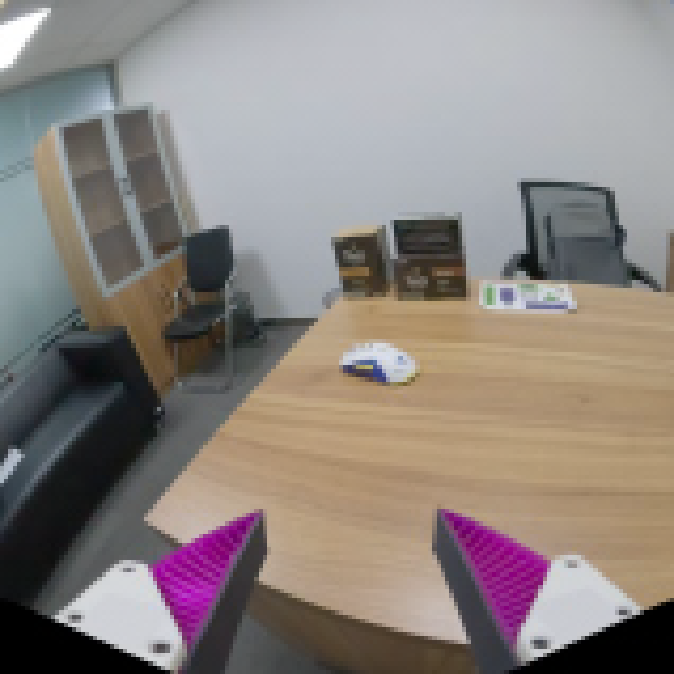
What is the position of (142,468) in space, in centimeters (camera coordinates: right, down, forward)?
(-98.1, 63.3, 158.7)

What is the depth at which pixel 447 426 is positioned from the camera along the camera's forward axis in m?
0.432

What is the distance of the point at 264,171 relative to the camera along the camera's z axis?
207.8 cm

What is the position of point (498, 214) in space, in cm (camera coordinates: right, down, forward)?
(80.3, -63.6, 167.8)

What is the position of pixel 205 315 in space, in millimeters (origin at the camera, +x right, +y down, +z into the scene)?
(-787, -139, 2136)

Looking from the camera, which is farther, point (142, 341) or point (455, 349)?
point (142, 341)

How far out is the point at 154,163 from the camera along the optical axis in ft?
6.789

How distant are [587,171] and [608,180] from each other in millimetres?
121

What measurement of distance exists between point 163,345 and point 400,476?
214.8 centimetres

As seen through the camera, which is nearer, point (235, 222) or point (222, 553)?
point (222, 553)

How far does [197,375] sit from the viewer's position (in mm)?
2292

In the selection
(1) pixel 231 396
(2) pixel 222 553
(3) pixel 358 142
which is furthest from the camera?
(1) pixel 231 396

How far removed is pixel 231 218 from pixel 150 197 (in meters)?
0.579

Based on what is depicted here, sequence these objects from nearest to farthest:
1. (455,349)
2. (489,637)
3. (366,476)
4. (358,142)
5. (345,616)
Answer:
1. (489,637)
2. (345,616)
3. (366,476)
4. (455,349)
5. (358,142)

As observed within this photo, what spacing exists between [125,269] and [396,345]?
1.949 meters

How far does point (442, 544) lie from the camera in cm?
12.6

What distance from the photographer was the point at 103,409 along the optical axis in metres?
1.483

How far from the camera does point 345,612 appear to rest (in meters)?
0.252

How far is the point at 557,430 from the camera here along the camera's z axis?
0.376m

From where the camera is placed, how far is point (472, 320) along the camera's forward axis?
2.121ft

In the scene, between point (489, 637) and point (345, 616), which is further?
point (345, 616)

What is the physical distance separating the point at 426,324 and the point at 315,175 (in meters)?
1.614

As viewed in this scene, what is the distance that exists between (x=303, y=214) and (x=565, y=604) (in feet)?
7.344
